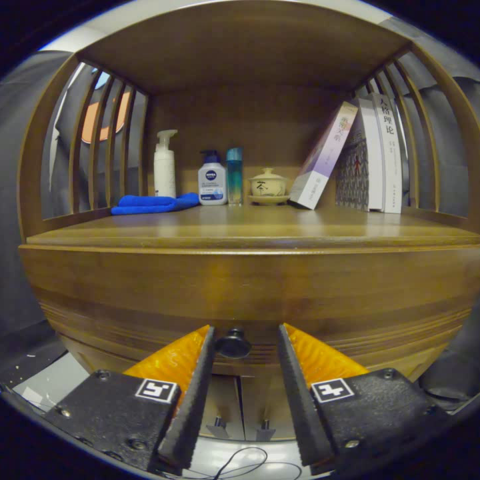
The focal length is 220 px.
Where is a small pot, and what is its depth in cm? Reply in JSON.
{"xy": [266, 184], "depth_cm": 39.1}
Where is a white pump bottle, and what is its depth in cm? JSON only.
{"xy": [165, 167], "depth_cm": 40.2}
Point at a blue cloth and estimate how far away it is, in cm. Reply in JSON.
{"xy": [135, 204], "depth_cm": 34.8}
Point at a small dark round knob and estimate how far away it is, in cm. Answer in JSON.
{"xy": [233, 347], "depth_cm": 13.0}
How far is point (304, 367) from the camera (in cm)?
8.6
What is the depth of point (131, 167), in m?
0.424
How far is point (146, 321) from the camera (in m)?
0.150
